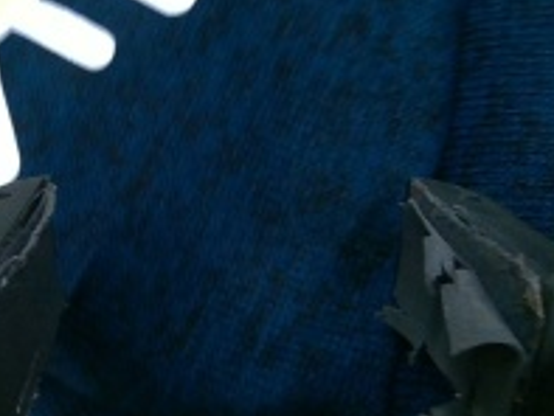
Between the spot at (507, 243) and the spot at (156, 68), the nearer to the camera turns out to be the spot at (507, 243).
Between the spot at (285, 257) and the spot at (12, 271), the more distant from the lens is the spot at (285, 257).
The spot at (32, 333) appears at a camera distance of 0.084 metres.
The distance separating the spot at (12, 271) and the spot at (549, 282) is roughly 0.064 metres.
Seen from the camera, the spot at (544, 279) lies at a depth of 0.074 metres.
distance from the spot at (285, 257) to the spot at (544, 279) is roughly 0.063 metres
